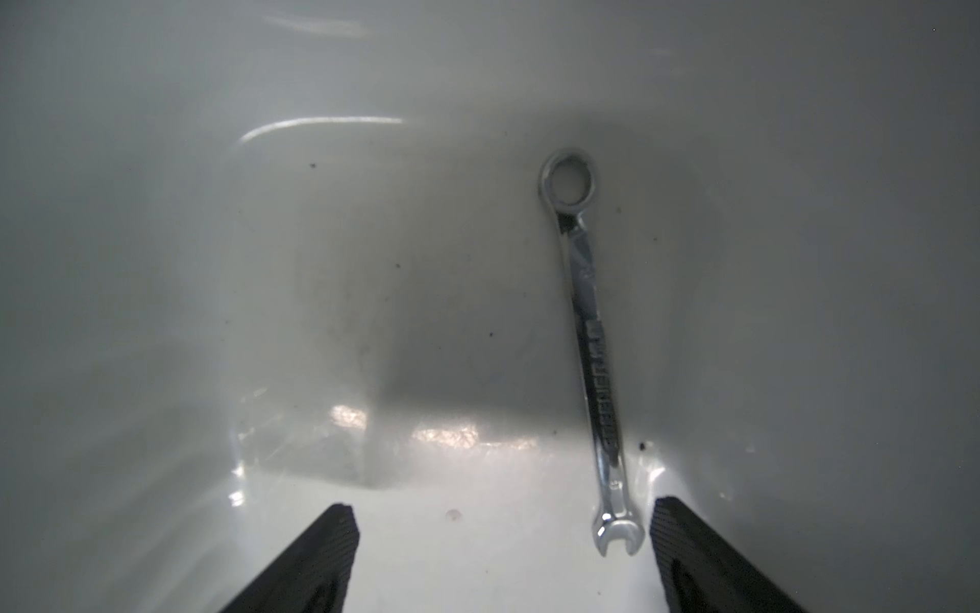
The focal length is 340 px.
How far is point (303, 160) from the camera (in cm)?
8.0
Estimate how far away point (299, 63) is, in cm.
7.3
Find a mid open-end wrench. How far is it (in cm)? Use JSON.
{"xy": [614, 526], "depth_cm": 12.0}
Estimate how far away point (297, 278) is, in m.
0.09
